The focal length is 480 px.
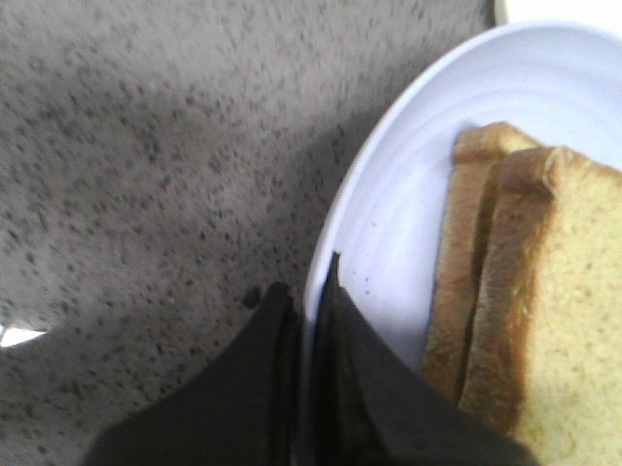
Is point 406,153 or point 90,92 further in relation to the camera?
point 406,153

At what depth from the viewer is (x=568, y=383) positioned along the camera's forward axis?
0.473 feet

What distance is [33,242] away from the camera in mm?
133

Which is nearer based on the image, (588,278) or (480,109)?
(588,278)

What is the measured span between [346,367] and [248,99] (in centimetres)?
10.2

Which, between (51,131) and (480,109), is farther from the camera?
(480,109)

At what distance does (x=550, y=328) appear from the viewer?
5.61 inches

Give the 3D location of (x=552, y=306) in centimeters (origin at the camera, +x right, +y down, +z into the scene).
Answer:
(7.1, 2.8, 14.3)

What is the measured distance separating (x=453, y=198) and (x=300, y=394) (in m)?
0.10

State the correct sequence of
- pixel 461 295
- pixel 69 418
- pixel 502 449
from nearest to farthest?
pixel 502 449 → pixel 69 418 → pixel 461 295

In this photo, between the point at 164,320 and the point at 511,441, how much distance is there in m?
0.11

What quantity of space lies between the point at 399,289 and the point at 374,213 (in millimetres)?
28

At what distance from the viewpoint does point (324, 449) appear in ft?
0.27

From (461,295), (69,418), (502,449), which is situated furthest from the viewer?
(461,295)

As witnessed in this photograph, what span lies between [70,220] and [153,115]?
0.04 metres

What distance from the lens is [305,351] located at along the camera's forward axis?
0.353 feet

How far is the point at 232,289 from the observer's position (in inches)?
5.90

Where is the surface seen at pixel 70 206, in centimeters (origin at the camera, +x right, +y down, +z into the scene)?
(-6.8, -0.2, 13.7)

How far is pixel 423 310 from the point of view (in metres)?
0.17

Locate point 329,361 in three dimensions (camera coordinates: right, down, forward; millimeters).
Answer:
(4, 28, 92)

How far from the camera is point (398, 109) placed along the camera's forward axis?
0.13 m

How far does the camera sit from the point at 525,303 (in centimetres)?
14.3

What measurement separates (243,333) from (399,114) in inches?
3.24
